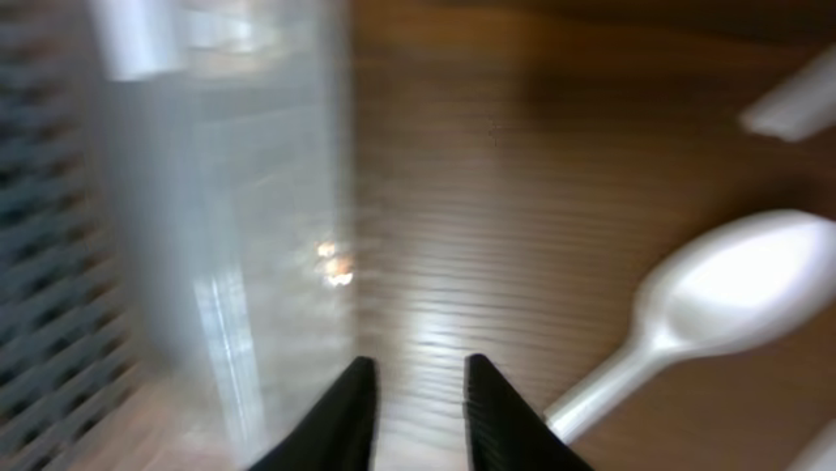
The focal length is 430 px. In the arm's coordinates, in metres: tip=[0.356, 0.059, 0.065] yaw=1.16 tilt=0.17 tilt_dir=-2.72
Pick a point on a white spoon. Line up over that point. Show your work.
White spoon: pixel (745, 283)
Going straight down, the gripper lands at: (440, 261)
Error right in the picture ~ 0.113 m
Error up in the picture ~ -0.001 m
Picture right, in the arm's axes = (cos(yaw), sin(yaw)) = (cos(1.16), sin(1.16)) = (0.399, 0.917)
Picture up, in the arm's axes = (-sin(yaw), cos(yaw)) = (-0.917, 0.399)
Move = error right * picture right + error up * picture up = 0.113 * (0.399, 0.917) + (-0.001) * (-0.917, 0.399) = (0.046, 0.103) m
Target = tip + move = (0.356, 0.059) + (0.046, 0.103) = (0.402, 0.162) m
Length of the move = sqrt(0.046**2 + 0.103**2) = 0.113 m
Lined up already (within 0.02 m)? 0.113 >= 0.02, so no
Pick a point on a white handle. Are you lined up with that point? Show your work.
White handle: pixel (584, 404)
Going straight down, the gripper lands at: (440, 261)
Error right in the picture ~ 0.064 m
Error up in the picture ~ -0.064 m
Picture right, in the arm's axes = (cos(yaw), sin(yaw)) = (cos(1.16), sin(1.16)) = (0.399, 0.917)
Picture up, in the arm's axes = (-sin(yaw), cos(yaw)) = (-0.917, 0.399)
Move = error right * picture right + error up * picture up = 0.064 * (0.399, 0.917) + (-0.064) * (-0.917, 0.399) = (0.084, 0.033) m
Target = tip + move = (0.356, 0.059) + (0.084, 0.033) = (0.440, 0.092) m
Length of the move = sqrt(0.084**2 + 0.033**2) = 0.090 m
Lined up (within 0.02 m)? 0.090 >= 0.02, so no
